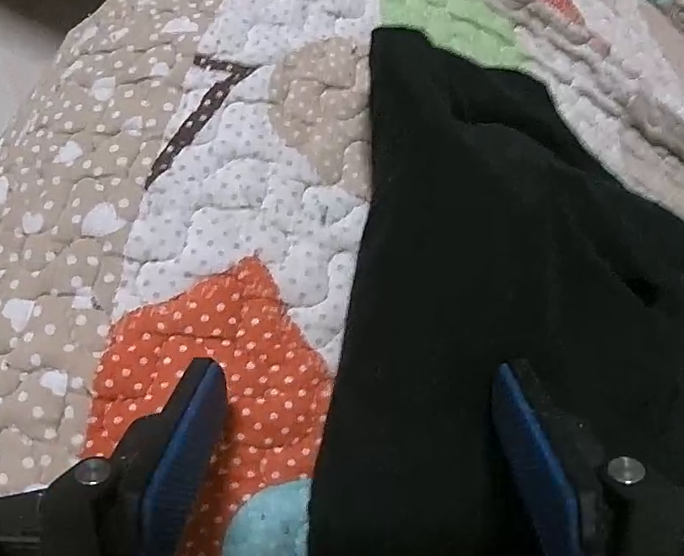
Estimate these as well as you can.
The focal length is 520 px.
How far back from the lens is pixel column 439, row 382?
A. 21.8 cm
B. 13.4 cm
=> B
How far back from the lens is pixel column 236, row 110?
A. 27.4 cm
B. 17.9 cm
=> B
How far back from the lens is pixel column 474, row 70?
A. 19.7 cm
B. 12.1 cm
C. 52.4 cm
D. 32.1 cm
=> A
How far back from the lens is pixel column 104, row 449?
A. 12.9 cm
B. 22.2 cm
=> A
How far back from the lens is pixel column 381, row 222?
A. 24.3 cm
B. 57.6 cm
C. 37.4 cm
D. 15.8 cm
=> D
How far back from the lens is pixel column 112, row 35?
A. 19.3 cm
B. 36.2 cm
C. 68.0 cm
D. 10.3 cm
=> A
